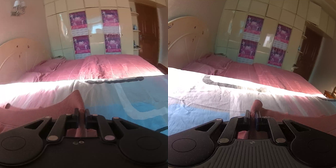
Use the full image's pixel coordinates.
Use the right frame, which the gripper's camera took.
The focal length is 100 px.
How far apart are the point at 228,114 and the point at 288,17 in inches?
99.67

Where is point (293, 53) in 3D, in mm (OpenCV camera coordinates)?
(1096, -829, 2345)

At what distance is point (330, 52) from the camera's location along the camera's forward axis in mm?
2268

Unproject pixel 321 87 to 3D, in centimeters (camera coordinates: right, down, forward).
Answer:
(228.9, 7.2, 263.1)

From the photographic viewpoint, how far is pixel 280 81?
3.772 feet

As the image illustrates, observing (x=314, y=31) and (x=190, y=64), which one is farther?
(x=314, y=31)

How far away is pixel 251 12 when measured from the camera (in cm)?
177.0

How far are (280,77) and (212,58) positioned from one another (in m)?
1.133

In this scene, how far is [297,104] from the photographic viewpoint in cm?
33.0

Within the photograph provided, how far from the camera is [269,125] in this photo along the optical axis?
0.081 metres

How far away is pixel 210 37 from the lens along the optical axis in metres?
1.559

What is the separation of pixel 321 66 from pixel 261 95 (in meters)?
3.389

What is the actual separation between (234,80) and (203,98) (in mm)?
155

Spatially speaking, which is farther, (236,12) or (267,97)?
(236,12)

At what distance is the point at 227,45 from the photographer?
6.895 feet

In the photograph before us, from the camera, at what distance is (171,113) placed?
154 mm

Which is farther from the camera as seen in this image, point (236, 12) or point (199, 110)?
point (236, 12)

